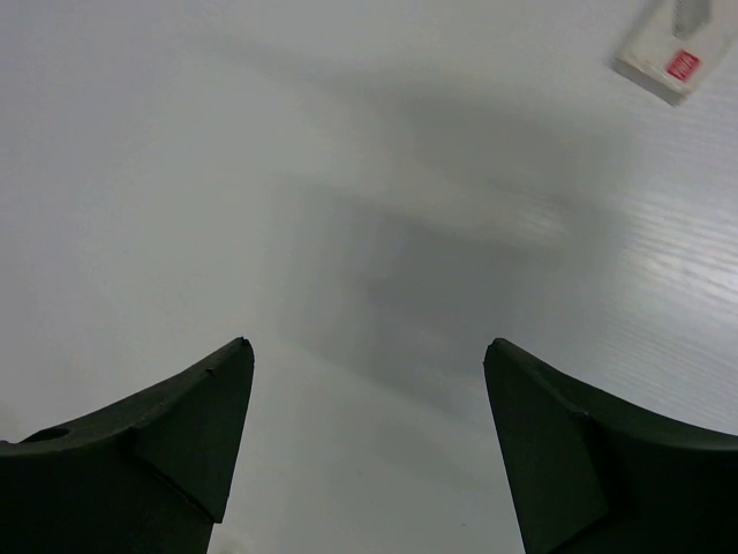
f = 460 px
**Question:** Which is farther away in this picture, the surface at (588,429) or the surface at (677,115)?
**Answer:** surface at (677,115)

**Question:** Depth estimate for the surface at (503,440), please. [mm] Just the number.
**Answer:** 131

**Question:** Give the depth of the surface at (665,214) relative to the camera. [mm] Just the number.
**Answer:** 186

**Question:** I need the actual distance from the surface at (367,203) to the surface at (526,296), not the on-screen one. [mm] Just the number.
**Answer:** 92

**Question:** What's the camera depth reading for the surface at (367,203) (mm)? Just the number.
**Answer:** 238

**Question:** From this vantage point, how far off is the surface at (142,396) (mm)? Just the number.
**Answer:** 95

